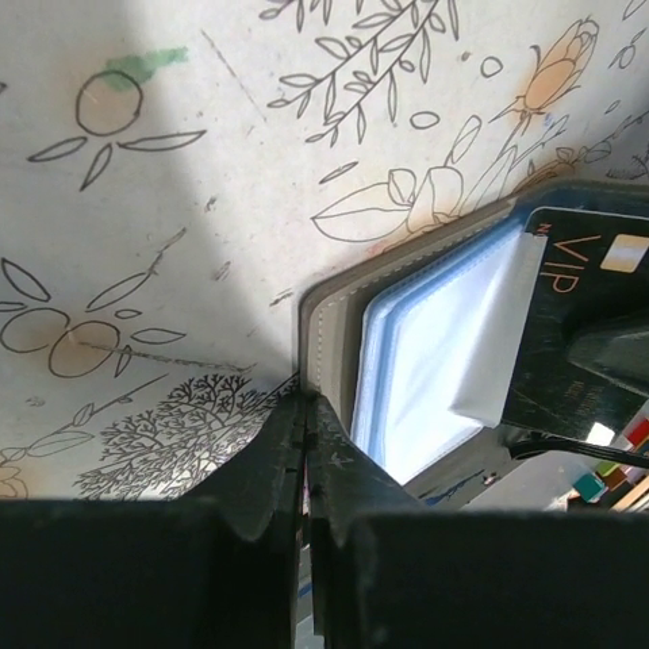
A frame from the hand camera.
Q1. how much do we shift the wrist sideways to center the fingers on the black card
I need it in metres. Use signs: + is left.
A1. -0.081

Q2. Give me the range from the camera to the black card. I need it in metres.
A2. 0.146

